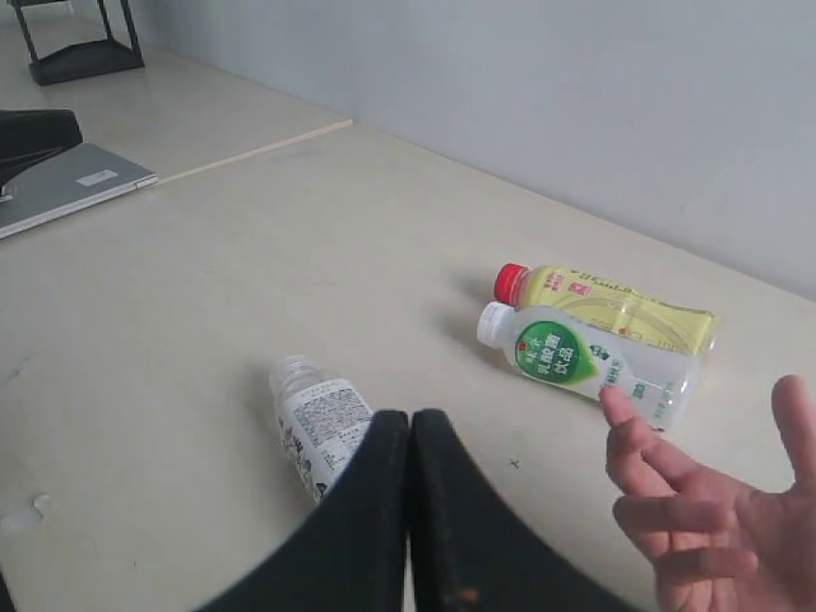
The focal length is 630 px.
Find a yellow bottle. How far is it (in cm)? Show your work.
Pixel: (607, 305)
Endpoints: (498, 275), (713, 335)
Size in pixels = √((713 − 498)² + (335 − 275)²) = 223 px
Real size ≈ 19.9 cm
Distance = focal length × real size / size in pixels = 630 × 19.9 / 223 = 56.2 cm
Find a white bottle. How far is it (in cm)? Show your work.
Pixel: (321, 413)
Endpoints: (284, 443), (355, 390)
Size in pixels = √((355 − 284)² + (443 − 390)²) = 89 px
Real size ≈ 6.3 cm
Distance = focal length × real size / size in pixels = 630 × 6.3 / 89 = 44.6 cm
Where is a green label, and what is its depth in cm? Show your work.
Pixel: (551, 353)
Endpoints: (515, 353), (589, 353)
Size in pixels = 589 − 515 = 74 px
Real size ≈ 6.1 cm
Distance = focal length × real size / size in pixels = 630 × 6.1 / 74 = 51.9 cm
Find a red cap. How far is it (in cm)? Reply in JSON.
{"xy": [505, 290], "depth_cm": 62.6}
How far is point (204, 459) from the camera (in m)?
0.50
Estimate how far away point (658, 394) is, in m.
0.48
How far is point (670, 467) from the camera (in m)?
0.31
